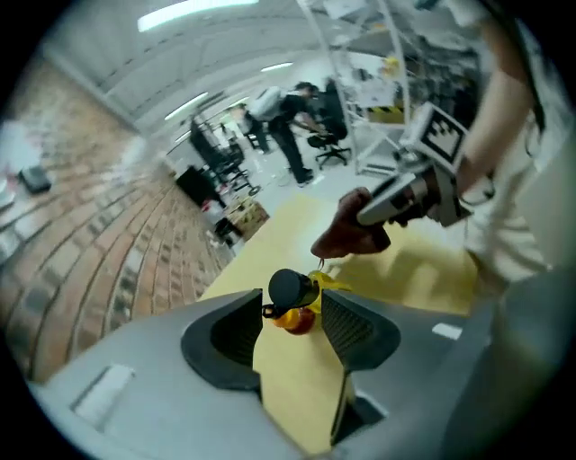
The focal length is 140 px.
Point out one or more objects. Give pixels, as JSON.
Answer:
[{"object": "black cap", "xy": [290, 289]}]

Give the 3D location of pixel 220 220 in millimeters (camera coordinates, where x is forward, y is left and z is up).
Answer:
(1736, 935, 76)

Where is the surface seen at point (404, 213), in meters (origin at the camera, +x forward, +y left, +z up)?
(0.176, -0.180, 0.020)

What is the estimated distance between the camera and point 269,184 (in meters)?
2.410

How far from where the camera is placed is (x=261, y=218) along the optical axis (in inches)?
66.34

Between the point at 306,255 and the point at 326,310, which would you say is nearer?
the point at 326,310

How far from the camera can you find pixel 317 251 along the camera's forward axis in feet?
0.855

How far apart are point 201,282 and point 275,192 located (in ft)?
5.821

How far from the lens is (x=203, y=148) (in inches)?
79.23

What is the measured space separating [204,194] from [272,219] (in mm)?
2126

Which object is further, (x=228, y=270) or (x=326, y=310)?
(x=228, y=270)

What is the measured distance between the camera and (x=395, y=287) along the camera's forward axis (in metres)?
0.217

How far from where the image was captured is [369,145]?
181.0 centimetres

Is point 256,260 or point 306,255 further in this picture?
point 256,260

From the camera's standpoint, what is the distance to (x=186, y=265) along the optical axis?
0.590 meters

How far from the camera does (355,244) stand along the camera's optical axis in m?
0.211

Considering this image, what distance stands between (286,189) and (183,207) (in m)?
1.429

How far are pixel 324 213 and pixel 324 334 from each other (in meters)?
0.323
